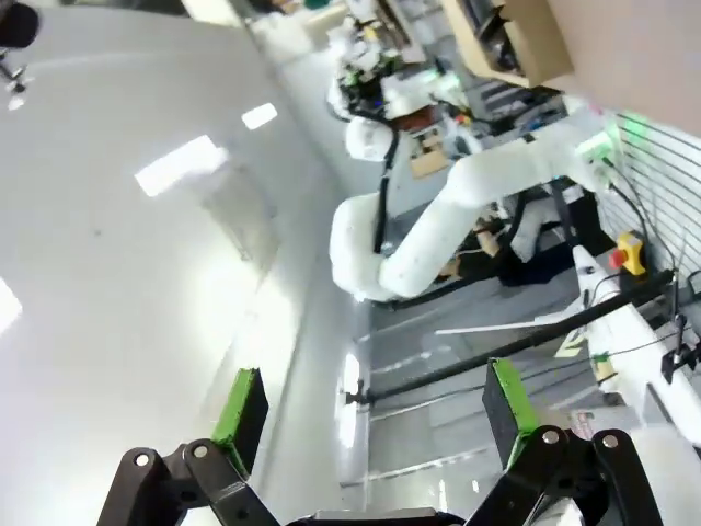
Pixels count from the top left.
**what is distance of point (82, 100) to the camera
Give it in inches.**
80.5 inches

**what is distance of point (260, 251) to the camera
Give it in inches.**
131.3 inches

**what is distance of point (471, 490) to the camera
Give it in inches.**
99.9 inches

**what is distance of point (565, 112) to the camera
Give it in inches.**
84.9 inches

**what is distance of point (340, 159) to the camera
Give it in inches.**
234.3 inches

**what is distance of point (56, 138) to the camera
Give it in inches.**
70.2 inches

